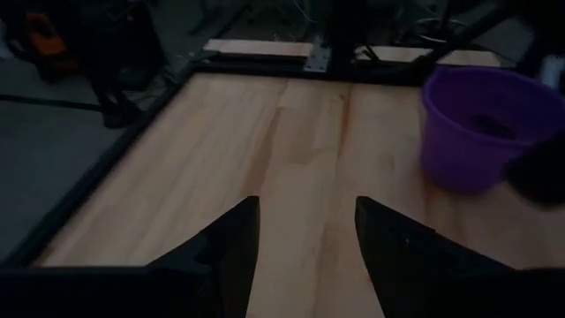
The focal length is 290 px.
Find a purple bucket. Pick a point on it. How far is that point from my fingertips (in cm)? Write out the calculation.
Where the fingertips would meet: at (311, 211), depth ≈ 11.0 cm
Purple bucket: at (495, 111), depth ≈ 42.0 cm
Ahead = object depth - fingertip depth = 42.0 - 11.0 = 31.0 cm
Right of the fingertips ≈ 30.4 cm
Down from the fingertips ≈ -9.3 cm
Total distance = √(ahead² + right² + down²) = √(31.0² + 30.4² + (-9.3)²) = 44.4 cm
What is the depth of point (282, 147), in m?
0.517
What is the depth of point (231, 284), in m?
0.069
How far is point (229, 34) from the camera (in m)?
2.976
